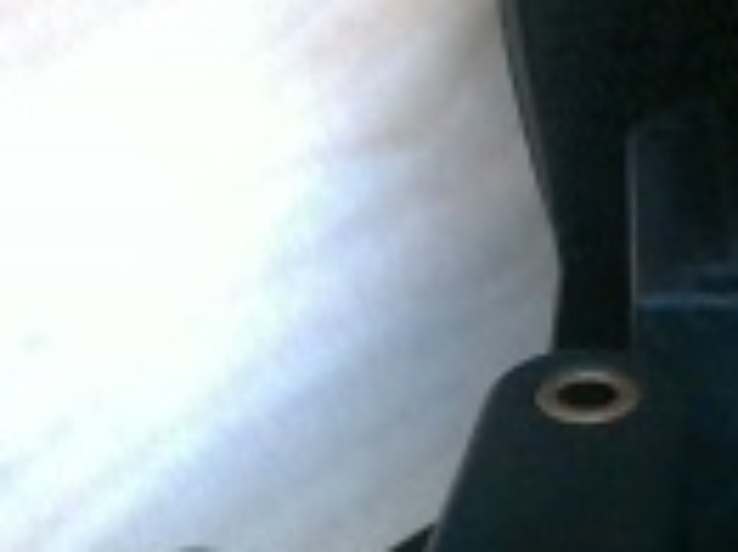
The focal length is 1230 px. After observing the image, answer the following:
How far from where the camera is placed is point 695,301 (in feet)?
0.255

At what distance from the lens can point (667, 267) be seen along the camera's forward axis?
81 mm

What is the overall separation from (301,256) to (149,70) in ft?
0.136

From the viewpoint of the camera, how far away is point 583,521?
0.211 feet

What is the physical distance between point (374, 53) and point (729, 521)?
129mm

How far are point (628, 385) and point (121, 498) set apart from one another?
0.132m

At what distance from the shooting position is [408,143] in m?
0.193

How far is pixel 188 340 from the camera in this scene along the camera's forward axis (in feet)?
0.645

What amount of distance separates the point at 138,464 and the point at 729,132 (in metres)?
0.122

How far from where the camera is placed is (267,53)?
0.665 ft

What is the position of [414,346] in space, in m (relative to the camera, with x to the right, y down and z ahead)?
(0.007, 0.010, 0.187)

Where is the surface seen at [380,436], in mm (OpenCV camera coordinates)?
(3, 23, 185)

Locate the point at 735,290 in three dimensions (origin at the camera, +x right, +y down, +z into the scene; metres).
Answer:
(0.024, 0.001, 0.078)

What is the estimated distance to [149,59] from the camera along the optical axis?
0.683 feet

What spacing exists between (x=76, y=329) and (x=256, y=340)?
1.12 inches

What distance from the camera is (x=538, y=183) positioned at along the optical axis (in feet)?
0.588

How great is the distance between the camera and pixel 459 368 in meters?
0.184
